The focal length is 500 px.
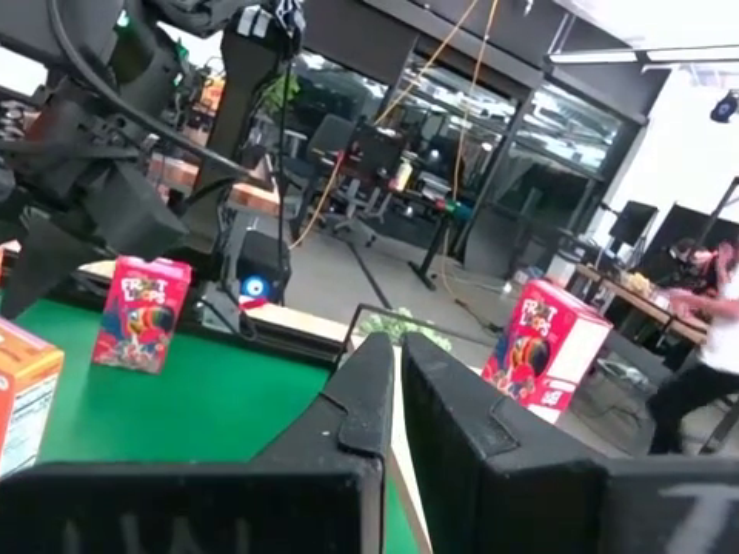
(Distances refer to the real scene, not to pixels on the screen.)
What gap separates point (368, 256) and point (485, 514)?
4.608 meters

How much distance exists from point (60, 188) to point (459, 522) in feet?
1.011

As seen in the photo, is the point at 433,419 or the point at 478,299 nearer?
the point at 433,419

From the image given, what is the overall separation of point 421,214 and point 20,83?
11.909 feet

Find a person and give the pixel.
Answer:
(724, 339)

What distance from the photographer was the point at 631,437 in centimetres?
309.5

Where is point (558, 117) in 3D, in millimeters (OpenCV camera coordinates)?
(1793, -1516, 4789)

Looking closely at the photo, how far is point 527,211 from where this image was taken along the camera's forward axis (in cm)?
500.2

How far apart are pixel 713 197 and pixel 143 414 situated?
4.859 m

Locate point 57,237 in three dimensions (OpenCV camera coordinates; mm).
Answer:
(-219, -27, 345)

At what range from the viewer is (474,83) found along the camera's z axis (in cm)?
459.3

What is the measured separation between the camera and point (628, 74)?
4.729 metres

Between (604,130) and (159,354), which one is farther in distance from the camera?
(604,130)

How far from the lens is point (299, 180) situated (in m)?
4.558

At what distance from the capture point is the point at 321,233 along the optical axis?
4794 millimetres

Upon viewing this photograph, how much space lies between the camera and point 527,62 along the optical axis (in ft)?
15.021

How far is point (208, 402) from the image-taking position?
1.806ft

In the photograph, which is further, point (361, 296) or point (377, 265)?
point (377, 265)
